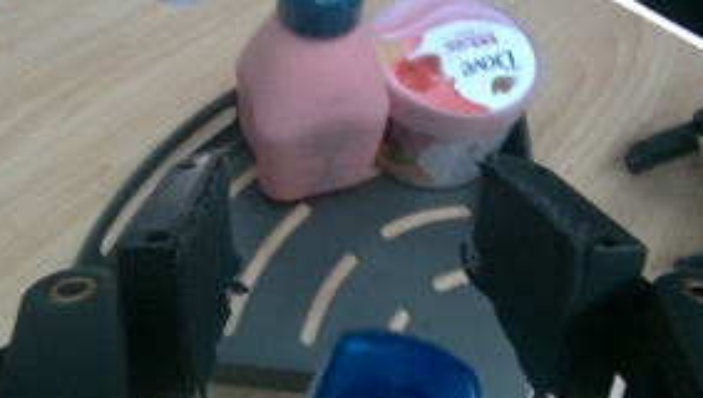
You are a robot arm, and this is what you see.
- pixel (267, 157) depth from viewpoint: 10.6 inches
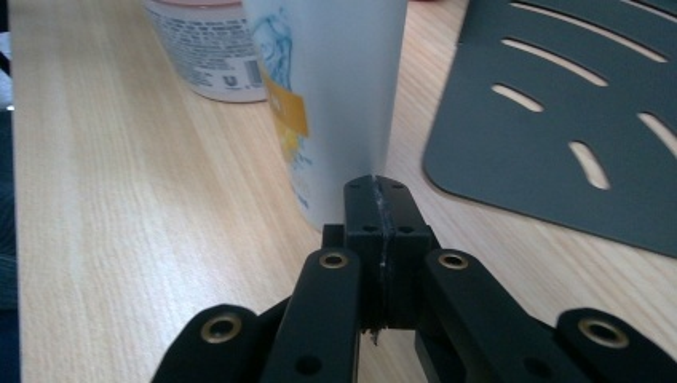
- pixel (371, 299) depth from viewpoint: 3.1 inches
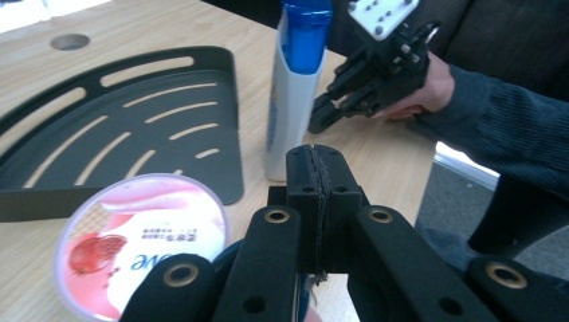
- pixel (16, 52) depth from viewpoint: 15.2 inches
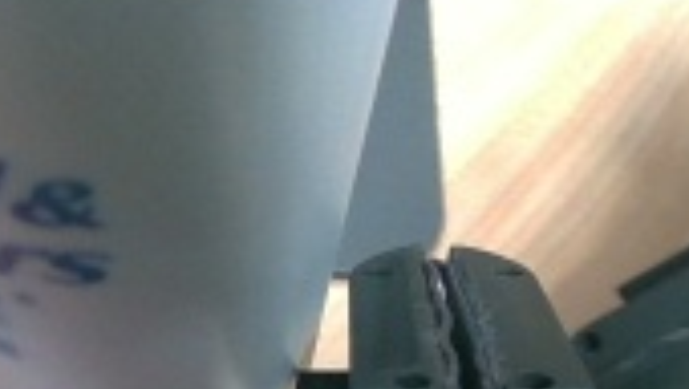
- pixel (597, 362) depth from viewpoint: 5.5 inches
